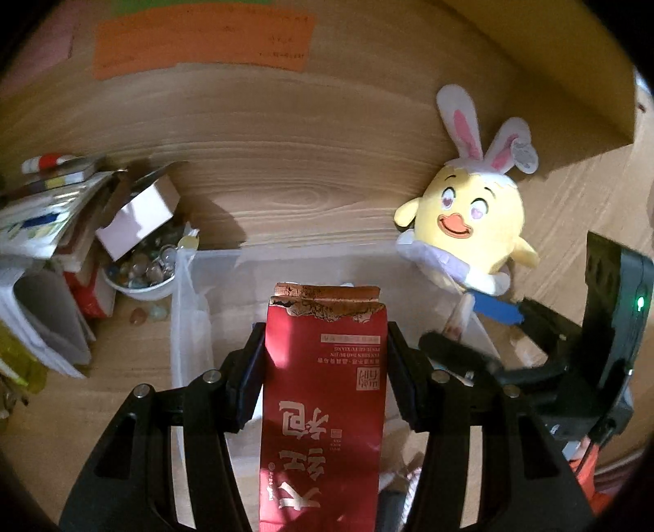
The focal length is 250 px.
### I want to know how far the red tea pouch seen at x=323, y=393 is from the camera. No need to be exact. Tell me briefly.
Looks like 4 inches.

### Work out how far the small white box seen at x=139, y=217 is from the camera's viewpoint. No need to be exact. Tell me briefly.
About 6 inches.

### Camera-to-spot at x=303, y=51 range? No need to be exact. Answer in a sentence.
The spot at x=303, y=51 sits about 7 inches away.

